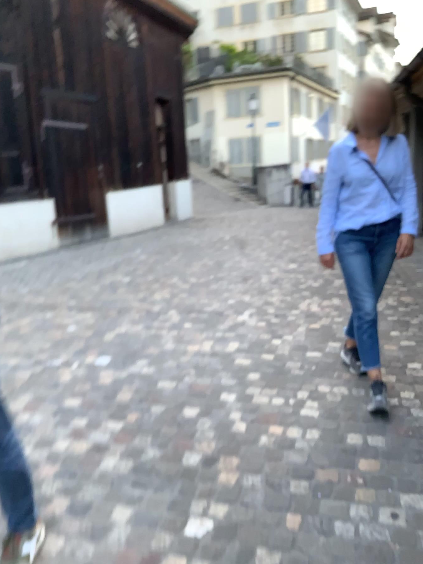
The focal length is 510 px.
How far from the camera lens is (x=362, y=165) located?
2.66m

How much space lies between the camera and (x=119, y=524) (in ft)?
6.25

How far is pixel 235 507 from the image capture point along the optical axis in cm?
196

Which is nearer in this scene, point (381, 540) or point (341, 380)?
point (381, 540)

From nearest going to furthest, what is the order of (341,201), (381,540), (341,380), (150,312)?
1. (381,540)
2. (341,201)
3. (341,380)
4. (150,312)

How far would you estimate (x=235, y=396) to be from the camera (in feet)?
9.40

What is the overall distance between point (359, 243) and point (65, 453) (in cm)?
183

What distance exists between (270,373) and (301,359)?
0.29 meters

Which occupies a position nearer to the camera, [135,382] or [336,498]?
[336,498]

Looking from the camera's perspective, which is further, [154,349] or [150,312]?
[150,312]

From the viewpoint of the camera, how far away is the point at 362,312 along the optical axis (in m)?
2.73

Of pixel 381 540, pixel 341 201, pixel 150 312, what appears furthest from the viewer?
pixel 150 312

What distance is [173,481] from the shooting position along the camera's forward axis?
7.02 feet

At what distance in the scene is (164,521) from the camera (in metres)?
1.90

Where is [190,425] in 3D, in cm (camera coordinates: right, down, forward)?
(-11, 73, 259)

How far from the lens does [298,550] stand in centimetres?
173

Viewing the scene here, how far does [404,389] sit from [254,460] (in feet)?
3.43

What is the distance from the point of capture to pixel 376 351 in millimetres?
2853

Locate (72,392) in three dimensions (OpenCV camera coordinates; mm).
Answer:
(-831, 658, 3037)

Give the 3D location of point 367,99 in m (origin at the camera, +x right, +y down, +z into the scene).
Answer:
(0.78, -0.91, 2.54)

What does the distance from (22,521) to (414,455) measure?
1598 mm

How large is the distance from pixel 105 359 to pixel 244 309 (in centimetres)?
143

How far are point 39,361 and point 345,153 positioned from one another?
242 cm
